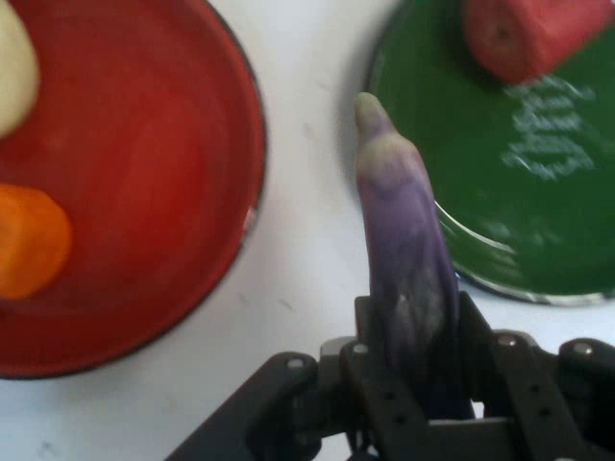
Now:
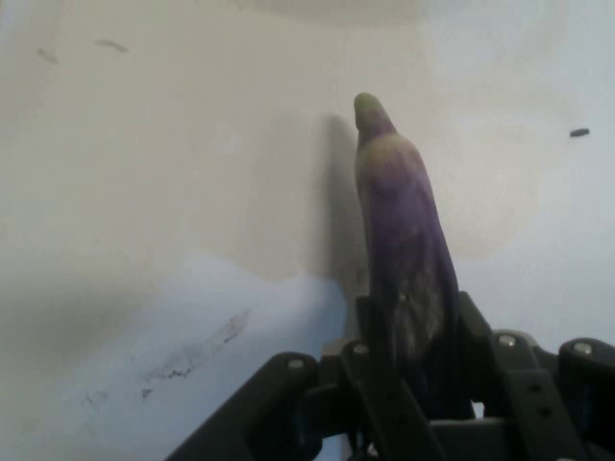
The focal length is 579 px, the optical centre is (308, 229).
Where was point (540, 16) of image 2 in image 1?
hidden
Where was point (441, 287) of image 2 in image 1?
moved
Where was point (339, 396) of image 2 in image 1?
moved
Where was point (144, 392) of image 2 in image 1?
out of view
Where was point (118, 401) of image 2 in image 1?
out of view
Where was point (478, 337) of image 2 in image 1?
on the gripper
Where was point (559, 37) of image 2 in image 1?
hidden
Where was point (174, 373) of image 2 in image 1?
out of view
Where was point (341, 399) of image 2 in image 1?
moved
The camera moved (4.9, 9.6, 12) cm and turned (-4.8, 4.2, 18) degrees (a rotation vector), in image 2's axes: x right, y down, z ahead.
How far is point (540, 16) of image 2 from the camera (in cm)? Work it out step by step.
Same point in image 1: hidden, so can't triangulate
Depth by eye ≈ 24.3 cm
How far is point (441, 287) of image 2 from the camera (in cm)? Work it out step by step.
Same point in image 1: it moved, so can't triangulate
Depth by eye ≈ 15.9 cm
